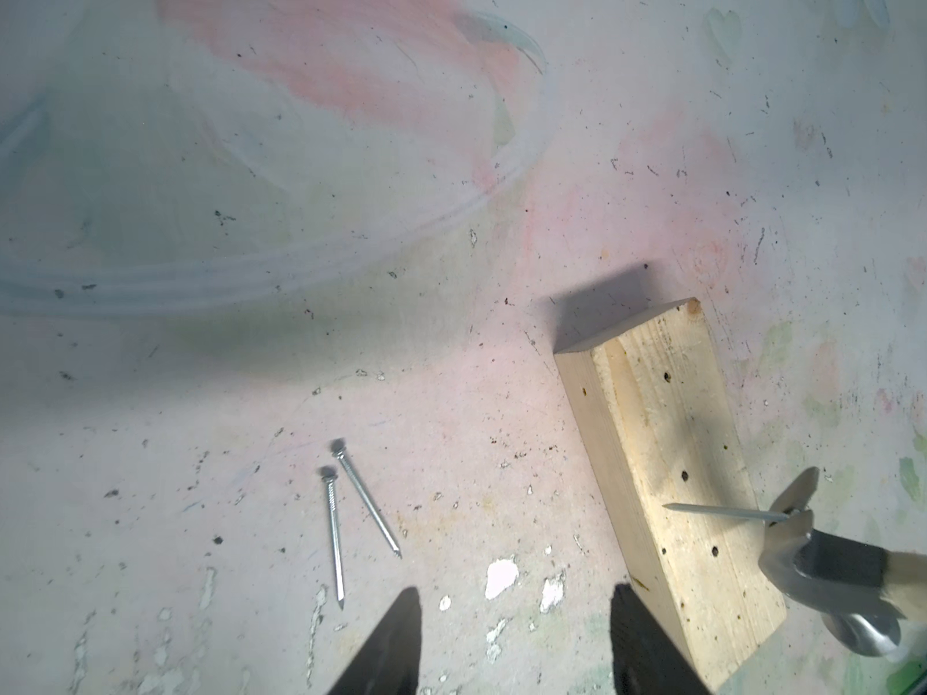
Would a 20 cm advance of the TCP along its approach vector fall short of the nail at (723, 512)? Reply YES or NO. NO
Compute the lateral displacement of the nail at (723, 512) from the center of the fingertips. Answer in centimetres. right: 11.6
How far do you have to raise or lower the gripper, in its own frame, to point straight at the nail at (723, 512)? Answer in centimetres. down: 7.5
